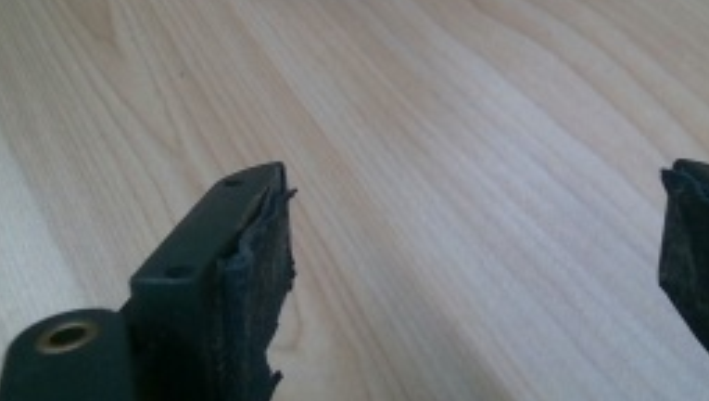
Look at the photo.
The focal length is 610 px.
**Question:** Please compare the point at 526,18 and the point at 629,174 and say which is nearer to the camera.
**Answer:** point at 629,174

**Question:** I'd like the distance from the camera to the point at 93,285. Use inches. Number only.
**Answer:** 6.5

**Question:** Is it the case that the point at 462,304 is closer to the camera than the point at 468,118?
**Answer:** Yes

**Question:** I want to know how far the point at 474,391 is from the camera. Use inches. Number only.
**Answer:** 5.7

